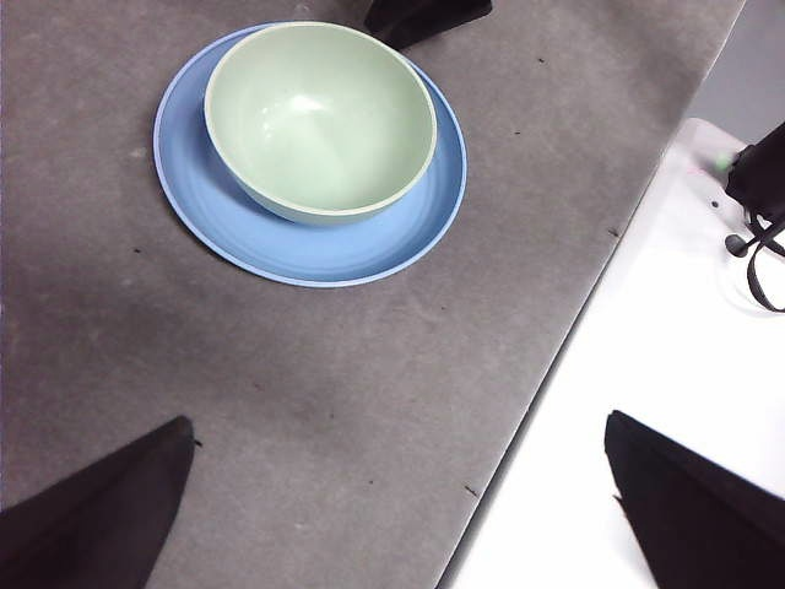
Quick one: fingertip distance to the bowl near x=320, y=117 (centimeters)? Leave out the unit. 31.4
